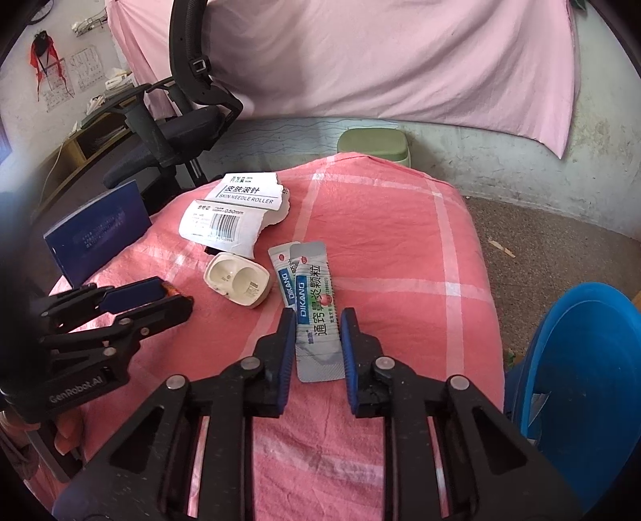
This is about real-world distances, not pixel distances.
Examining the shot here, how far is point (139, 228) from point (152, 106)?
971 millimetres

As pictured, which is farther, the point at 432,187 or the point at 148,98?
the point at 148,98

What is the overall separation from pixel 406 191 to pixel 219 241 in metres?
0.145

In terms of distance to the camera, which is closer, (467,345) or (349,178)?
(467,345)

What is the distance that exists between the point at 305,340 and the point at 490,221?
0.965 meters

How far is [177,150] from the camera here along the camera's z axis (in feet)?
1.824

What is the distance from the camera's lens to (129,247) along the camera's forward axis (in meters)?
0.209

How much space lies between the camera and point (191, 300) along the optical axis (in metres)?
0.146

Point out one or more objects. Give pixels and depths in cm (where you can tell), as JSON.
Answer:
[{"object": "green stool", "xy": [372, 146], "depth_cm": 67.2}, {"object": "office chair", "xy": [180, 120], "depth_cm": 66.1}, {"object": "blue bin", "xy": [580, 369]}]

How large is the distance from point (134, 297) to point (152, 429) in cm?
12.8

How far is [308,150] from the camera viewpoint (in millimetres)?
973

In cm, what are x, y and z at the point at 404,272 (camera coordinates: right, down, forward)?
(4.9, 0.9, 13.2)

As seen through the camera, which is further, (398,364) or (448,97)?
(448,97)

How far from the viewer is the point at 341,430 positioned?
3.14 inches

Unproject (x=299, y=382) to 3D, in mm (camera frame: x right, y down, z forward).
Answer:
(-8, 57, 99)

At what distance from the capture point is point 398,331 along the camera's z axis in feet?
0.355

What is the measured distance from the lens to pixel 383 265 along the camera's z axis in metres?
0.138

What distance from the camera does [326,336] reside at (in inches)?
4.39
